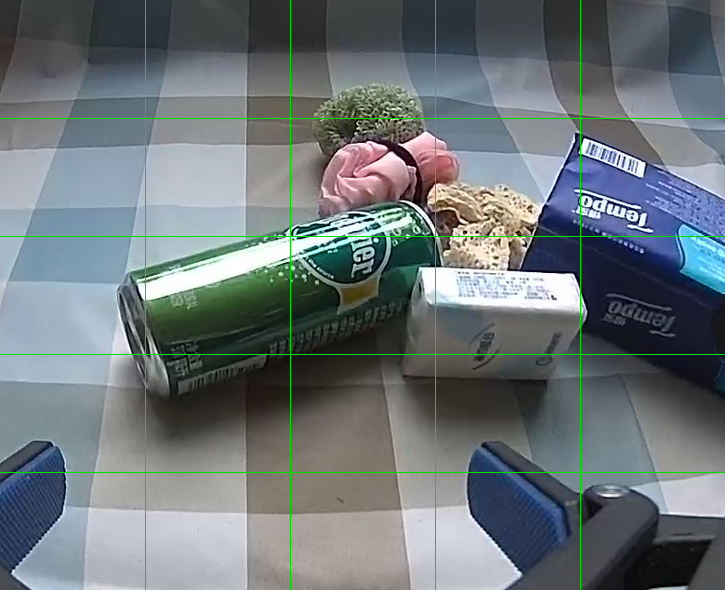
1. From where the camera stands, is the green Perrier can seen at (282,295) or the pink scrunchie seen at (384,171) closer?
The green Perrier can sits closer.
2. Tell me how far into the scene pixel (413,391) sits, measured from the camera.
0.306 m or so.
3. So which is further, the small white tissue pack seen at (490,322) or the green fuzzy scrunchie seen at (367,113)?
It would be the green fuzzy scrunchie.
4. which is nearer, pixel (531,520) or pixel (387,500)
Pixel (531,520) is nearer.
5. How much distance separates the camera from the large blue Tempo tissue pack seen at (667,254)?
It's roughly 0.307 m from the lens.
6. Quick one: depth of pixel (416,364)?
Estimated at 0.303 m.
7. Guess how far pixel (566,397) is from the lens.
Looks like 0.316 m.
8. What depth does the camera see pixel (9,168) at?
Roughly 0.385 m from the viewpoint.
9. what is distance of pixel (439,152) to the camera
I'd say 0.361 m.
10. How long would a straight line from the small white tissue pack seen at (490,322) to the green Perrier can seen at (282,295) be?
Roughly 0.087 m in a straight line.
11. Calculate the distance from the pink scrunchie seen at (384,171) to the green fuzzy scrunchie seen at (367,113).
That's roughly 0.053 m.
